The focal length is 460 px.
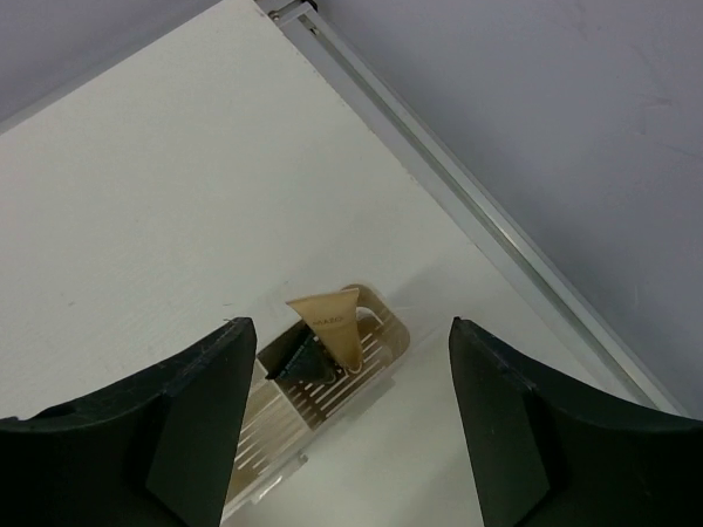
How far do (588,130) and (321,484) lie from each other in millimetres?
291

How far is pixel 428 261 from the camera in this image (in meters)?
0.359

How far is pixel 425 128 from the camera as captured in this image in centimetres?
42.1

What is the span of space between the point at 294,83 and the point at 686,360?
15.06 inches

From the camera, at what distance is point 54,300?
1.141 ft

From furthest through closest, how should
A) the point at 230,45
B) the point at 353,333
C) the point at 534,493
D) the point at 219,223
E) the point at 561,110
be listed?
the point at 230,45
the point at 219,223
the point at 561,110
the point at 353,333
the point at 534,493

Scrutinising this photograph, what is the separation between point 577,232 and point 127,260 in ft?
1.150

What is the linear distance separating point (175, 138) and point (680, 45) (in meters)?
0.348

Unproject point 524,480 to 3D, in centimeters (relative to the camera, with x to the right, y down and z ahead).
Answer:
(3.2, 4.1, 8.6)

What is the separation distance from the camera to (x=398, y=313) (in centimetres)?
34.8

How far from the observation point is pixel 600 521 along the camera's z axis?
6.3 cm

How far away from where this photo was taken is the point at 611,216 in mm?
319

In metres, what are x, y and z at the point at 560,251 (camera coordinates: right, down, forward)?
(0.174, -0.010, 0.383)

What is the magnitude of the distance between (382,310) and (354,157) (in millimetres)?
198

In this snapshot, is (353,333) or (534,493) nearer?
(534,493)

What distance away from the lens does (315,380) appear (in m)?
0.219

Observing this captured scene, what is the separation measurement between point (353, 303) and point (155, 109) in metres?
0.302

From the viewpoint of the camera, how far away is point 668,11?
0.212m

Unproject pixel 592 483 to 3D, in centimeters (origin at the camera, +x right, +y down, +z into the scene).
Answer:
(3.2, 2.9, 6.1)

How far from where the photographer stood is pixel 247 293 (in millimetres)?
351

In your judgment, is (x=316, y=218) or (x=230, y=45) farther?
(x=230, y=45)

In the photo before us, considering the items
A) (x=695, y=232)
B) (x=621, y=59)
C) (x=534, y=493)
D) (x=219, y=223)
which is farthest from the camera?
(x=219, y=223)

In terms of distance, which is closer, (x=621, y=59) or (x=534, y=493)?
(x=534, y=493)
